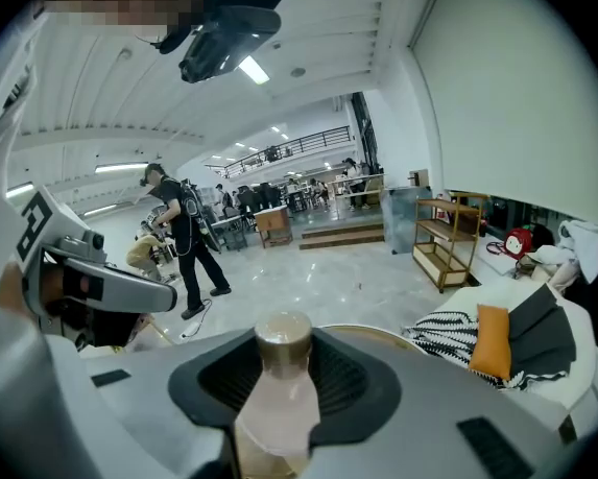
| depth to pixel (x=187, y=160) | 3.34 meters. |
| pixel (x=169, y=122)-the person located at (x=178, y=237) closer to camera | The person located at (x=178, y=237). |
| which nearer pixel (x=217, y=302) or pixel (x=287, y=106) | Pixel (x=217, y=302). |
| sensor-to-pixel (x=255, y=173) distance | 4.70 meters. |
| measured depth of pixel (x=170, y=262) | 3.88 meters. |
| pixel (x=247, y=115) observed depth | 2.66 meters. |
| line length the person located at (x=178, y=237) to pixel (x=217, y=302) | 0.85 meters. |
